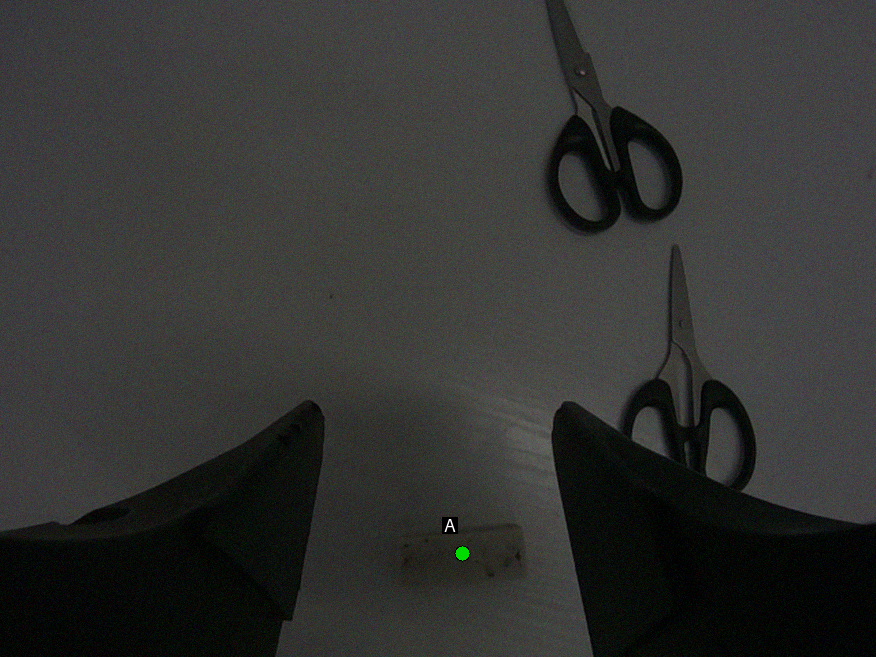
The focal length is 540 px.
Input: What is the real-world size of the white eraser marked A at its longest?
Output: Around 2.1 inches.
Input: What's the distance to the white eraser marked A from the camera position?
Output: Around 8.8 inches.
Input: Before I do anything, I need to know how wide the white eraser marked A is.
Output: Around 0.8 inches.
